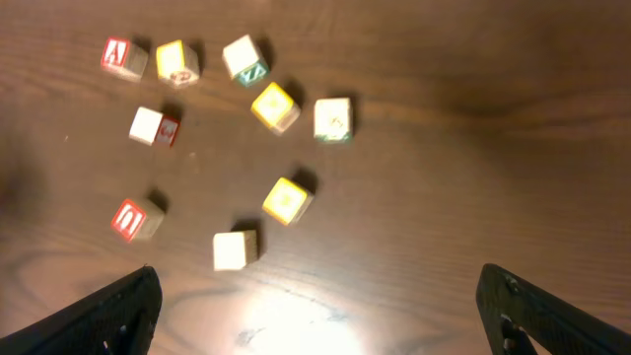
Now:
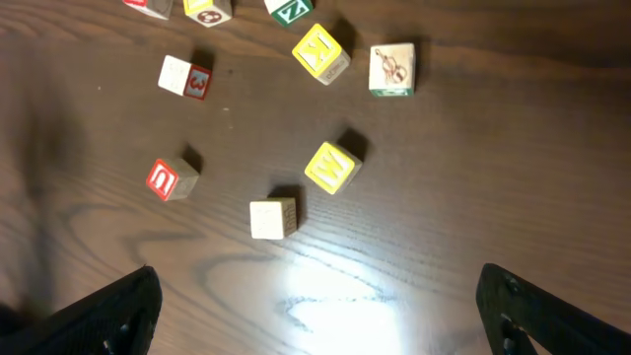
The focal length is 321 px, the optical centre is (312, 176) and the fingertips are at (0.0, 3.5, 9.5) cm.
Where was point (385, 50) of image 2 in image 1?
[328, 103]
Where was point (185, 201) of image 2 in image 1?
[149, 241]
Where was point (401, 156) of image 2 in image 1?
[346, 189]
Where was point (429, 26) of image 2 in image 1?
[361, 86]
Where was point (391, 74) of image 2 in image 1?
[332, 122]
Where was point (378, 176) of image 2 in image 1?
[327, 207]
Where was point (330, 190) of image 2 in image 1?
[286, 220]
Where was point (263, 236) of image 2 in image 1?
[226, 266]
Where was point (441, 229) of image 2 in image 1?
[382, 249]
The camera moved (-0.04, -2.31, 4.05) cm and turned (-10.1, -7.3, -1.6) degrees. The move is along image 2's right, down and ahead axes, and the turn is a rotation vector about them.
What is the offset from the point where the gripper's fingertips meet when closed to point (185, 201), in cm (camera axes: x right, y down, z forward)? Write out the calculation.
Same point in image 1: (149, 241)
Lens distortion: small
Without the rotation = (149, 241) rotated by (10.1, 7.3, 1.6) degrees = (199, 178)
Shift in y = 178 − 201 = -23 px
Pixels from centre = 178 − 176 = 2 px
Depth = (focal length × move down − pixels from centre × move ahead) ÷ shift = (321 × (-2.31) − 2 × 4.05) ÷ (-23) = (-741.51 − 8.1) ÷ (-23) = -749.61 ÷ (-23) = 32.6 cm
Right of the camera = (x − centre x) × depth ÷ focal length = (185 − 312) × 32.6 ÷ 321 = -12.9 cm
Down from the camera = (y − centre y) × depth ÷ focal length = (201 − 176) × 32.6 ÷ 321 = 2.5 cm
From the fingertips = (right, down, depth) − fingertips = (-12.9, 2.5, 32.6) − (0.0, 3.5, 9.5) = (-12.9, -1.0, 23.1) cm
Between the fingers? no
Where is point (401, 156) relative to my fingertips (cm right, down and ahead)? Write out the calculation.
Same point in image 1: (346, 189)
Lens distortion: small
Without the rotation = (346, 189) rotated by (10.1, 7.3, 1.6) degrees = (389, 133)
Shift in y = 133 − 156 = -23 px
Pixels from centre = 133 − 176 = -43 px
Depth = (focal length × move down − pixels from centre × move ahead) ÷ shift = (321 × (-2.31) − (-43) × 4.05) ÷ (-23) = (-741.51 − (-174.15)) ÷ (-23) = -567.36 ÷ (-23) = 24.7 cm
Right of the camera = (x − centre x) × depth ÷ focal length = (401 − 312) × 24.7 ÷ 321 = 6.8 cm
Down from the camera = (y − centre y) × depth ÷ focal length = (156 − 176) × 24.7 ÷ 321 = -1.5 cm
From the fingertips = (right, down, depth) − fingertips = (6.8, -1.5, 24.7) − (0.0, 3.5, 9.5) = (6.8, -5.0, 15.2) cm
Between the fingers? no
